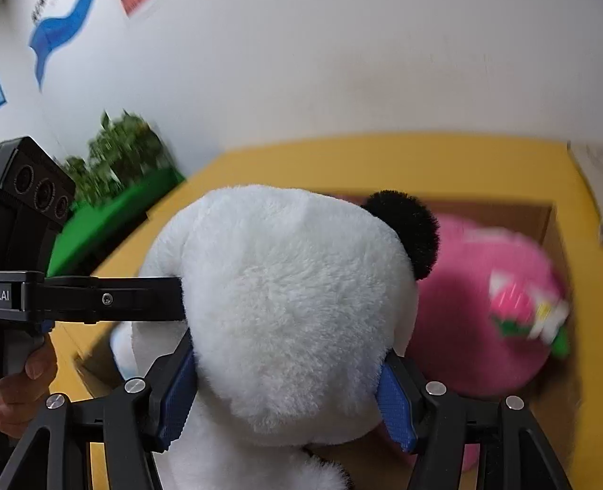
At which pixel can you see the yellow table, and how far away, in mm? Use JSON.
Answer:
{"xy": [333, 162], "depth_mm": 654}

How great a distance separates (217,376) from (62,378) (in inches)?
19.55

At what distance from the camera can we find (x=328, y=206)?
116 millimetres

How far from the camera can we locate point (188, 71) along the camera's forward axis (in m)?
0.825

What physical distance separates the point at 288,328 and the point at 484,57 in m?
0.720

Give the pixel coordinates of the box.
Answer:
[552,227]

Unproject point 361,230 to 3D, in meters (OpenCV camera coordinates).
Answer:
(0.023, -0.006, 0.111)

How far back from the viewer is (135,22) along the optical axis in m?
0.725

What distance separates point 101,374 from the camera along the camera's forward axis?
274 mm

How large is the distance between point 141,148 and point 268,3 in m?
0.798

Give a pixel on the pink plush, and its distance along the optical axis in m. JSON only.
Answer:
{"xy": [485, 313], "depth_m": 0.145}

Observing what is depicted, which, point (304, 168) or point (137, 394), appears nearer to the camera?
point (137, 394)

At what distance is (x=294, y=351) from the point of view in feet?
0.304

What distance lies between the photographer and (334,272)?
10.1 centimetres

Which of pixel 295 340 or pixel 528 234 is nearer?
pixel 295 340

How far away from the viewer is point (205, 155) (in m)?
1.079

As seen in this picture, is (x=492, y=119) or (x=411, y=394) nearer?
(x=411, y=394)

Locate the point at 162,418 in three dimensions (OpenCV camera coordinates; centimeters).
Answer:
(-3.7, 4.7, 6.2)

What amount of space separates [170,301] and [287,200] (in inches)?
2.60

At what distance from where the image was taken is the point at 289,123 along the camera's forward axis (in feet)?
2.713
